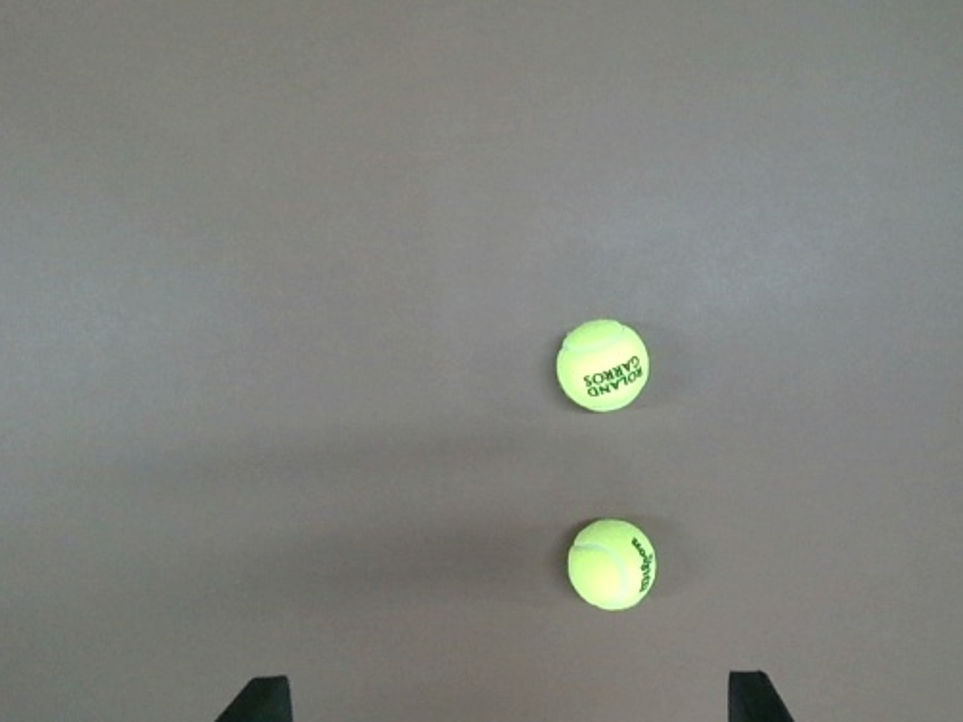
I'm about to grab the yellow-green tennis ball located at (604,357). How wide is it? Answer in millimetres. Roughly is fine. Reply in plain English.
Close to 65mm.
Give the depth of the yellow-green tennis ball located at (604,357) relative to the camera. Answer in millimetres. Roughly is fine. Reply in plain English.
Estimated at 526mm.
